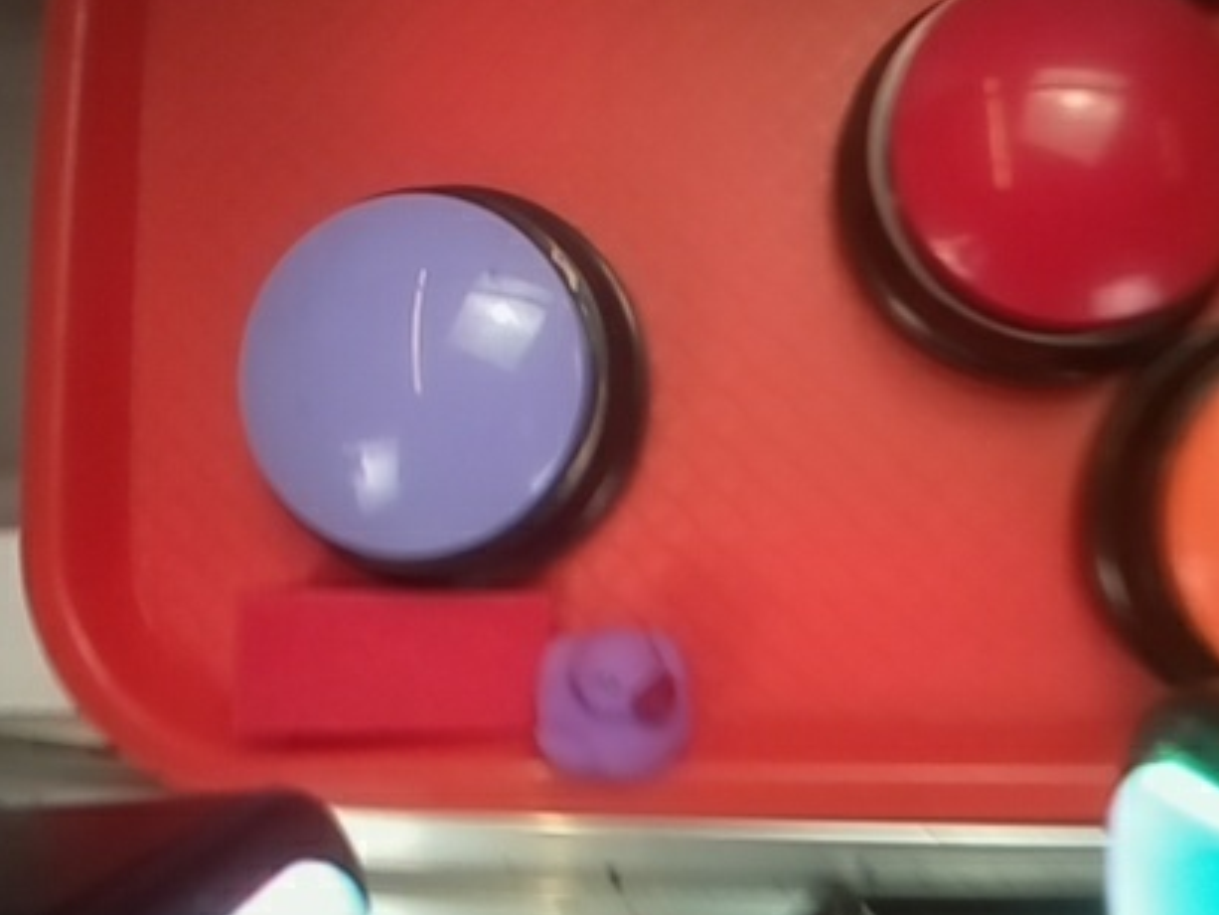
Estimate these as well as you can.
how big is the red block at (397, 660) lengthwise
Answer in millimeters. 60 mm
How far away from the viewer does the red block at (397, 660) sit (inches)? 7.7 in
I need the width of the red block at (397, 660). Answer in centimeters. 3.0 cm
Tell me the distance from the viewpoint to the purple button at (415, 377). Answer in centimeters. 18.2 cm
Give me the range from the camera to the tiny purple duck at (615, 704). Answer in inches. 7.3 in
